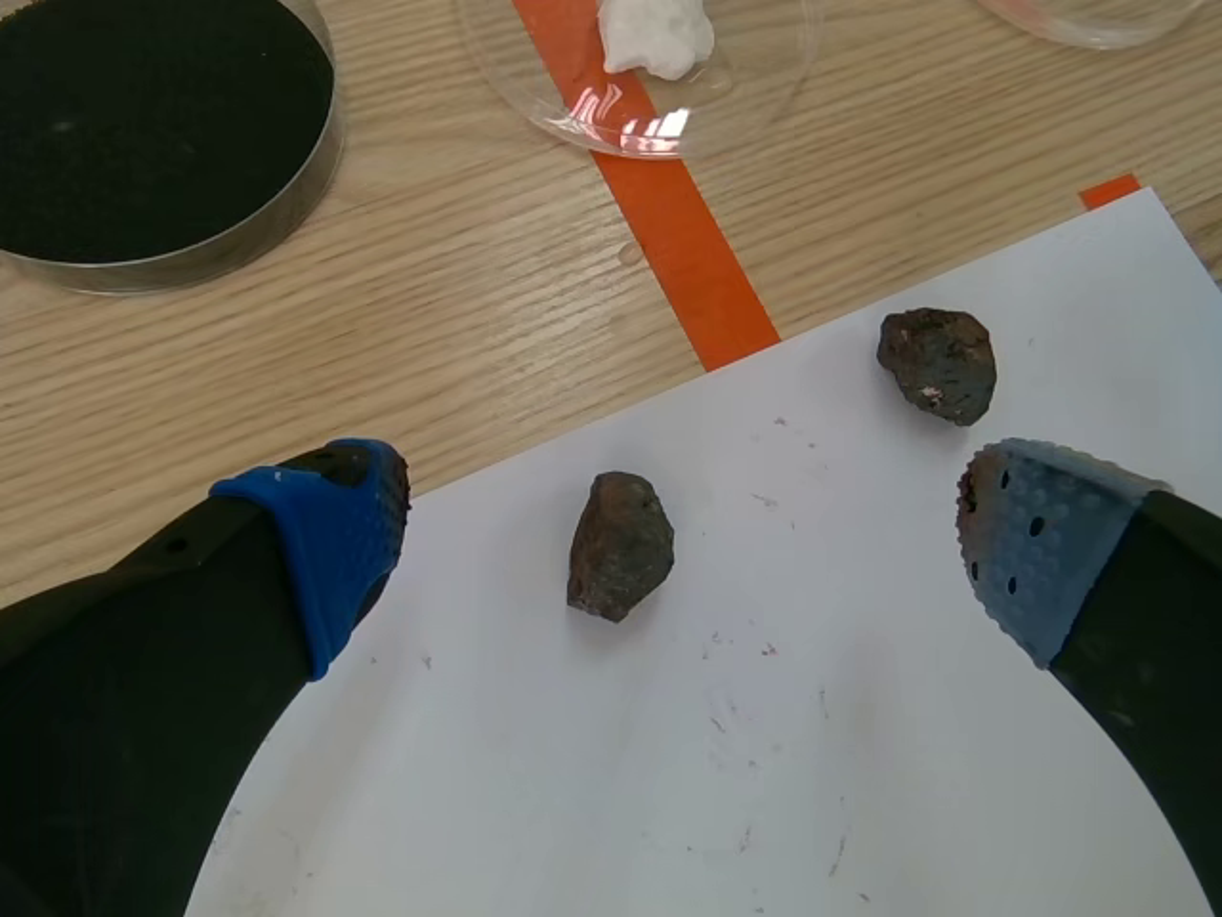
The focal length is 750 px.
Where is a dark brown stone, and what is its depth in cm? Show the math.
Position in the image: (621, 547)
Opposite edges: (601, 616), (646, 480)
Size in pixels = √((646 − 601)² + (616 − 480)²) = 143 px
Actual size ≈ 2.7 cm
Depth = focal length × actual size ÷ size in pixels = 750 × 2.7 ÷ 143 = 14.2 cm
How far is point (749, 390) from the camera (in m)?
0.165
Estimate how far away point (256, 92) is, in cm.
16.3
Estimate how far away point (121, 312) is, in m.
0.151
